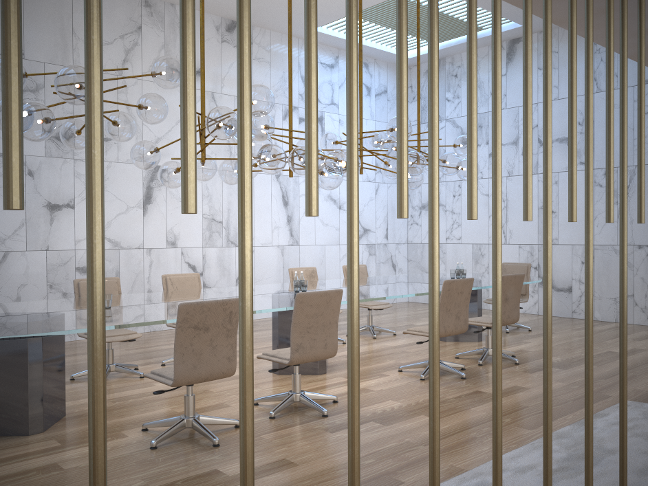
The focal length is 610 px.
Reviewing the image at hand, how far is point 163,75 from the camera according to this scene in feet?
16.9

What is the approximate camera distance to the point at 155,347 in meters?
7.85

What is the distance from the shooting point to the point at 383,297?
5862 mm

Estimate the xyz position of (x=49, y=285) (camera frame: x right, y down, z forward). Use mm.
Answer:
(-3678, 571, 8160)

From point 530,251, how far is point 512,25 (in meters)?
3.98

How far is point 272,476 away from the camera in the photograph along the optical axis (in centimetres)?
363

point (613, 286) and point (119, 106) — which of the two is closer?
point (119, 106)

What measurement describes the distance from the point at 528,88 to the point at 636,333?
27.5ft

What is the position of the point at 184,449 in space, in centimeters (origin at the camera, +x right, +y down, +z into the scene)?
(-94, 139, 408)

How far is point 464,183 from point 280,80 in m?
4.10

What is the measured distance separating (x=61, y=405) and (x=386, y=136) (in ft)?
17.1

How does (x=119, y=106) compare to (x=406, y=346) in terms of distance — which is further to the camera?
(x=119, y=106)

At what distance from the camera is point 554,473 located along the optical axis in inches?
141

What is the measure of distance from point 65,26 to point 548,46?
8.21m

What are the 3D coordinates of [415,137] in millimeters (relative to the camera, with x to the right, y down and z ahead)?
(1934, -2217, 12856)

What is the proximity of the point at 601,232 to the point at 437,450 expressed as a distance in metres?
9.72

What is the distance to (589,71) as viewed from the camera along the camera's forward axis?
69.1 inches

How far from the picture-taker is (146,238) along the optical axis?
9.07m

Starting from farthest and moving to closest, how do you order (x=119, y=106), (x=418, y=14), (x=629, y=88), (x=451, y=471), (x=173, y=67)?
(x=629, y=88) → (x=119, y=106) → (x=418, y=14) → (x=173, y=67) → (x=451, y=471)

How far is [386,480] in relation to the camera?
3554 millimetres

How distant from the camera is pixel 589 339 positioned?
5.79ft

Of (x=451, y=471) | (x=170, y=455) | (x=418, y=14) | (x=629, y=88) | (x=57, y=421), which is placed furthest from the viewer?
(x=629, y=88)

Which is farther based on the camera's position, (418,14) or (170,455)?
(418,14)
